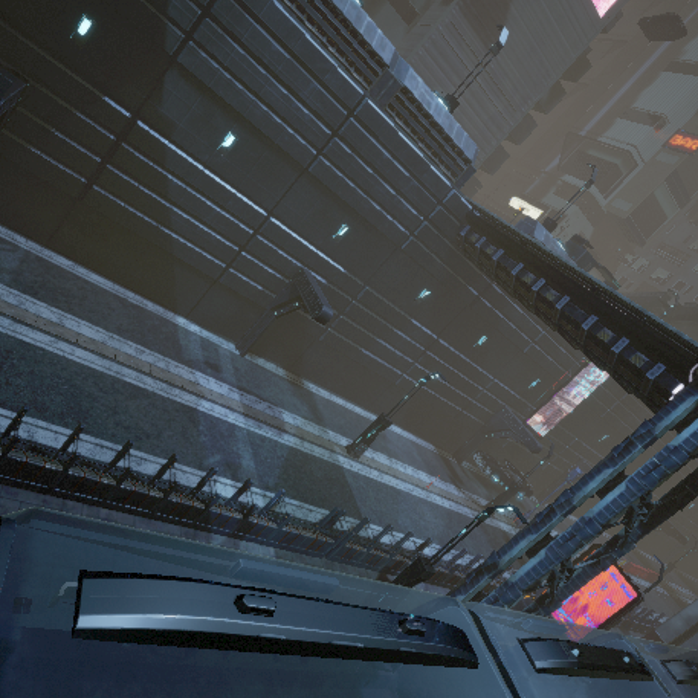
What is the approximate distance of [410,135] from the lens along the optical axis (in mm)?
20130

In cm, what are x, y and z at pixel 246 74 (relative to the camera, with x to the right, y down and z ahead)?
(-359, -965, 1632)

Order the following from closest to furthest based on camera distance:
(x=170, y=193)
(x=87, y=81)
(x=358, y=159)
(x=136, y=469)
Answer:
(x=136, y=469), (x=87, y=81), (x=170, y=193), (x=358, y=159)

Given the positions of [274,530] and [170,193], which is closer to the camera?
[274,530]

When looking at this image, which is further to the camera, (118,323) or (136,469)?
(118,323)

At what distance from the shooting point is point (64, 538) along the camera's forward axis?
10.3 m

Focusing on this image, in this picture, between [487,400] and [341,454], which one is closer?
[341,454]

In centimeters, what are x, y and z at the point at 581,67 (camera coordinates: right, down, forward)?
(1742, -2119, 3552)

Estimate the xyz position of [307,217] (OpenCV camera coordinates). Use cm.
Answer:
(-178, -567, 2049)

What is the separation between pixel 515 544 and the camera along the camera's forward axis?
15471 millimetres

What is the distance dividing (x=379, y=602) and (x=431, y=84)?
1120 inches

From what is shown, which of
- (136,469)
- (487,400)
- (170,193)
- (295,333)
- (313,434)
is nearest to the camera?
(136,469)

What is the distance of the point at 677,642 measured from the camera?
30409 millimetres

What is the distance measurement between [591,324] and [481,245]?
262 inches

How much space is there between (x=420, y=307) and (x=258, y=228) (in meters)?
9.73

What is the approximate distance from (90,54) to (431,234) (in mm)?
15102

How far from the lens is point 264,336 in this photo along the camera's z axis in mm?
23347

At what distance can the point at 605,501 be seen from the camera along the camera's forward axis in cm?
1419

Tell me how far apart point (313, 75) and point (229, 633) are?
57.8 feet

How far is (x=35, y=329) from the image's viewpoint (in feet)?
46.7

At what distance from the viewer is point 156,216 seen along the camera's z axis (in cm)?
1817

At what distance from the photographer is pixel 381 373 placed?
27.1 m

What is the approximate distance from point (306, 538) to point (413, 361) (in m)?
14.3
